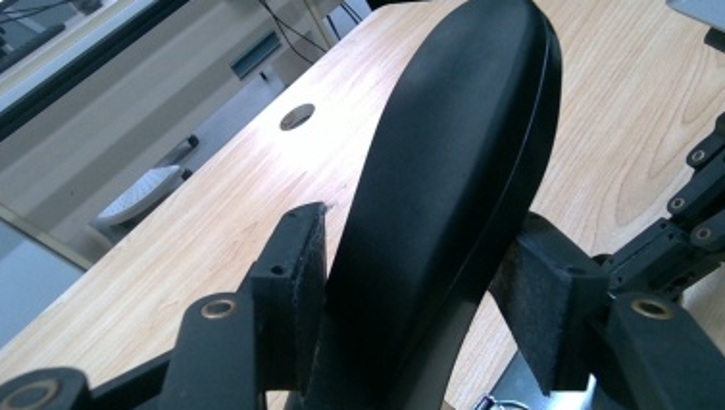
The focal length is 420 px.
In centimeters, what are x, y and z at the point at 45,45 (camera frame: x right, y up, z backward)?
(-99.1, 49.8, -131.8)

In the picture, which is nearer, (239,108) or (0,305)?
(0,305)

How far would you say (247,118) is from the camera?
6.903ft

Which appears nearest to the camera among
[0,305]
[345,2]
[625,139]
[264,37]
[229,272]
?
[625,139]

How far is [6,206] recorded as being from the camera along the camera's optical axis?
1.18 m

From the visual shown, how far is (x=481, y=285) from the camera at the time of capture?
8.4 cm

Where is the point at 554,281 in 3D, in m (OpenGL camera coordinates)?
(0.033, -0.013, -0.072)

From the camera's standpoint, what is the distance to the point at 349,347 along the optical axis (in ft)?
0.29

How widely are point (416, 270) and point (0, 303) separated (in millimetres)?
1544

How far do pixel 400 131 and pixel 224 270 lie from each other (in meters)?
0.33

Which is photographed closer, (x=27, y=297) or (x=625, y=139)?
(x=625, y=139)

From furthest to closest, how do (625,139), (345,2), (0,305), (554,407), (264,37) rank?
(345,2) > (264,37) > (0,305) > (625,139) > (554,407)

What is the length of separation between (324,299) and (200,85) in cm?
154.4

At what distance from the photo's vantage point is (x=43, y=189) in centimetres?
122.8

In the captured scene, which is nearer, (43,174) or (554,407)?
(554,407)

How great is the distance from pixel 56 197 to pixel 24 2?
30.52 inches

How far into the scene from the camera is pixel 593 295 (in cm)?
6.9

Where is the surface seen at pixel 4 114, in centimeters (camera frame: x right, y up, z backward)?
(-74.6, 18.8, -87.9)

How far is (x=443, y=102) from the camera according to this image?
0.271 feet

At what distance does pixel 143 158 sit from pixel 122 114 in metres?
0.16

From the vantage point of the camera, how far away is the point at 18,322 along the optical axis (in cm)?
122.9

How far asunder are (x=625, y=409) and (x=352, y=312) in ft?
0.17

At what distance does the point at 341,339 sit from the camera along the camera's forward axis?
90mm
